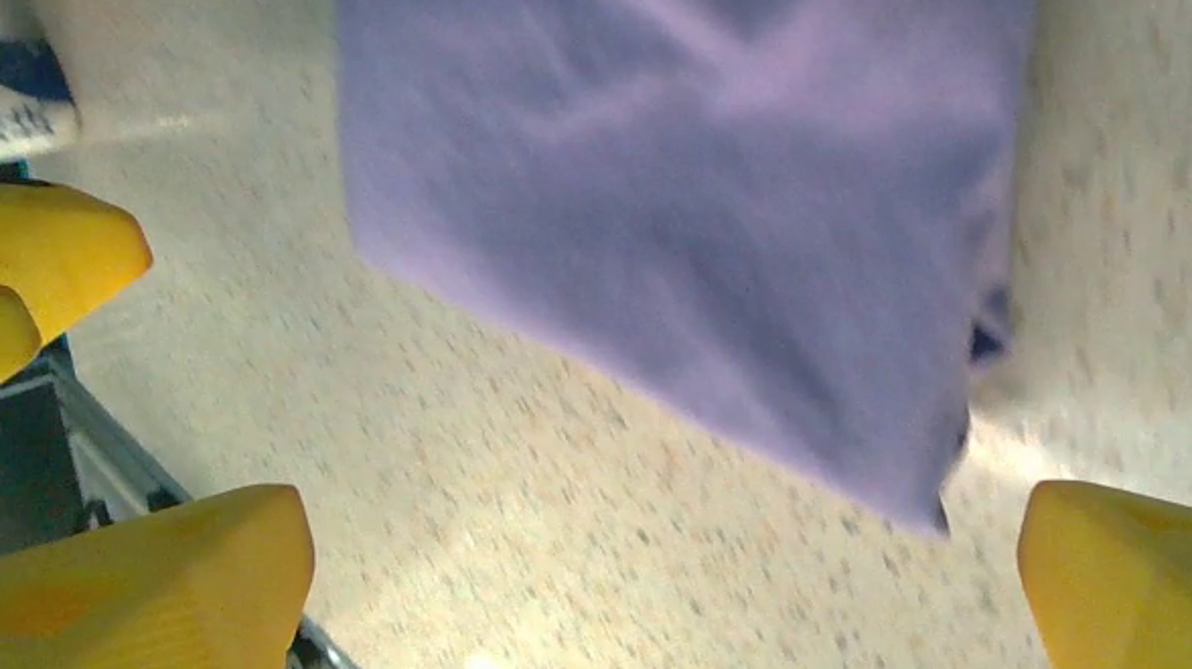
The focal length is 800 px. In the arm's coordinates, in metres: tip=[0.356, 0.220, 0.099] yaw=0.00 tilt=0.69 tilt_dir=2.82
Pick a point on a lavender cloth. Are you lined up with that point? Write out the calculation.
Lavender cloth: at (686, 3)
Spot straight below the gripper: (880, 351)
Error right in the image ≈ -0.040 m
Error up in the image ≈ 0.060 m
Image right, in the arm's axes = (cos(yaw), sin(yaw)) = (cos(0.00), sin(0.00)) = (1.000, 0.000)
Image up, in the arm's axes = (-sin(yaw), cos(yaw)) = (0.000, 1.000)
Move = error right × image right + error up × image up = -0.040 × (1.000, 0.000) + 0.060 × (0.000, 1.000) = (-0.040, 0.060) m
Target = tip + move = (0.356, 0.220) + (-0.040, 0.060) = (0.316, 0.280) m
Distance to move = √((-0.040)² + 0.060²) = 0.072 m
Lined up (within 0.02 m)? 0.072 ≥ 0.02, so no
